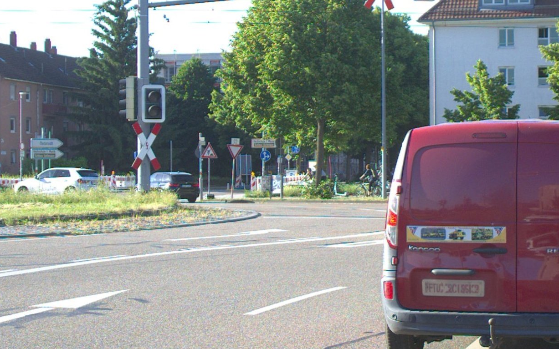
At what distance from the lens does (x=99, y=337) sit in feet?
42.1

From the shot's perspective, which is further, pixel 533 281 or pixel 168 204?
pixel 168 204

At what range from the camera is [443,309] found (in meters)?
10.4

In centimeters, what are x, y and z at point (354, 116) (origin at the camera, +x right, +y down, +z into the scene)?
(340, -263, 7078)

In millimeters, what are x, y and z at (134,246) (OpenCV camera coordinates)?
(-2208, 1099, 23747)

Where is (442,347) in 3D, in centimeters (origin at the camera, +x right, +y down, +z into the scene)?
(112, 119, 1078)

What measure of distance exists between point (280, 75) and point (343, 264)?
50.6m

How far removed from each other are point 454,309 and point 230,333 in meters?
3.17

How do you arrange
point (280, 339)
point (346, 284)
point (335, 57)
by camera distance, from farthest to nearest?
point (335, 57)
point (346, 284)
point (280, 339)

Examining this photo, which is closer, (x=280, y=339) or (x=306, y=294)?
(x=280, y=339)

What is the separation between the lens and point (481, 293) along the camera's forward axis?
1043 centimetres

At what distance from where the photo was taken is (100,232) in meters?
27.8

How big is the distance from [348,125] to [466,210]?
6558 cm

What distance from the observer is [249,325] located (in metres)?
13.7

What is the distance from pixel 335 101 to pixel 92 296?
55.2 m

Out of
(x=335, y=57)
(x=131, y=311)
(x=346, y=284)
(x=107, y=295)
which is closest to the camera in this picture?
(x=131, y=311)

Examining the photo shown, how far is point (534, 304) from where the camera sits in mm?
10235

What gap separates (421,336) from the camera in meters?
10.4

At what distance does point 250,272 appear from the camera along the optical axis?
759 inches

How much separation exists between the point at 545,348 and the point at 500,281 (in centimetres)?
52

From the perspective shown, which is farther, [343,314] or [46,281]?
[46,281]

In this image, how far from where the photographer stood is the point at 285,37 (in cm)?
7104

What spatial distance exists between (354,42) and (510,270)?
200 feet
